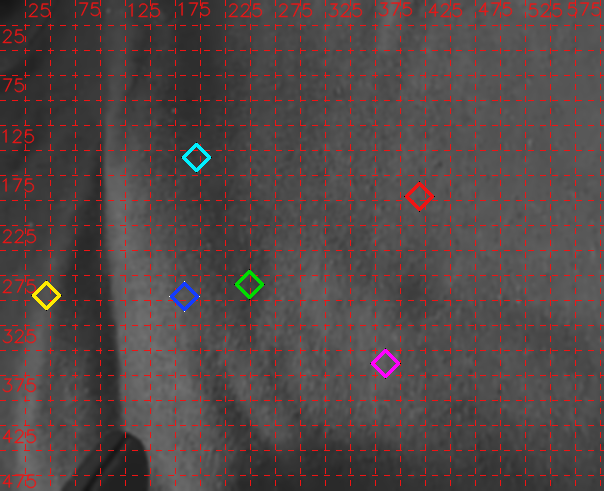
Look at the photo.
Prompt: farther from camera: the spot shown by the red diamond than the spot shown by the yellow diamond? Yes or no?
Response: No

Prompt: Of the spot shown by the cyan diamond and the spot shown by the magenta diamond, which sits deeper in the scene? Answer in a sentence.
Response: That would be the spot shown by the cyan diamond.

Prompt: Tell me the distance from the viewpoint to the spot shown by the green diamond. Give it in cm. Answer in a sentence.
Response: That's 13.8 cm.

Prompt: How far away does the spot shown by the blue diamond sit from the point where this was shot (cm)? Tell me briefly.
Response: Depth: 14.1 cm.

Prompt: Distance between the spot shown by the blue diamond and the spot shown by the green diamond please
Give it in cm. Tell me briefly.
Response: 1.8 cm or so.

